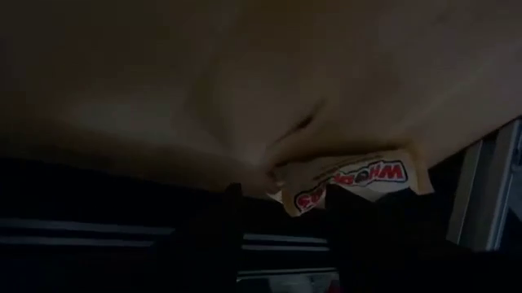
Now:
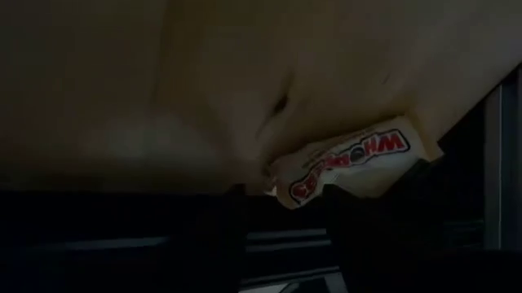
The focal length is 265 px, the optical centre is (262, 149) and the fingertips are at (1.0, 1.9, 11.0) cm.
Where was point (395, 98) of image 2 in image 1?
[403, 132]
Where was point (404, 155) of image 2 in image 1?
[399, 185]
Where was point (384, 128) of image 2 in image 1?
[390, 157]
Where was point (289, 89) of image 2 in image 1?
[317, 112]
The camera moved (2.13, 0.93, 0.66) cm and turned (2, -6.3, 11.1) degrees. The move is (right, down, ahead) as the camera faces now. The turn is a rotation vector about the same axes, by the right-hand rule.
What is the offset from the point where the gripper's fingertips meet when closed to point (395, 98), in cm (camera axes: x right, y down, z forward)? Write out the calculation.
Match in image 1: (403, 132)
Lens distortion: small
Corrected for the turn = (403, 132) rotated by (-2, 6.3, -11.1) degrees = (437, 109)
Shift in x = 437 - 395 = 42 px
Pixels from centre = 437 - 262 = 175 px
Depth = (focal length * move right - pixels from centre * move ahead) / shift = (265 * 2.13 - 175 * 0.66) / 42 = (564.45 - 115.5) / 42 = 448.95 / 42 = 10.7 cm
Right of the camera = (x - centre x) * depth / focal length = (395 - 262) * 10.7 / 265 = 5.4 cm
Down from the camera = (y - centre y) * depth / focal length = (98 - 149) * 10.7 / 265 = -2.1 cm
From the fingertips = (right, down, depth) - fingertips = (5.4, -2.1, 10.7) - (1.0, 1.9, 11.0) = (4.4, -4.0, -0.3) cm
Between the fingers? no
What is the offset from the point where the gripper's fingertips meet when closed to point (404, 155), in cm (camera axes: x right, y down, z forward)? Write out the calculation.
Match in image 1: (399, 185)
Lens distortion: small
Corrected for the turn = (399, 185) rotated by (-2, 6.3, -11.1) degrees = (445, 165)
Shift in x = 445 - 404 = 41 px
Pixels from centre = 445 - 262 = 183 px
Depth = (focal length * move right - pixels from centre * move ahead) / shift = (265 * 2.13 - 183 * 0.66) / 41 = (564.45 - 120.78) / 41 = 443.67 / 41 = 10.8 cm
Right of the camera = (x - centre x) * depth / focal length = (404 - 262) * 10.8 / 265 = 5.8 cm
Down from the camera = (y - centre y) * depth / focal length = (155 - 149) * 10.8 / 265 = 0.2 cm
From the fingertips = (right, down, depth) - fingertips = (5.8, 0.2, 10.8) - (1.0, 1.9, 11.0) = (4.8, -1.7, -0.2) cm
Between the fingers? maybe
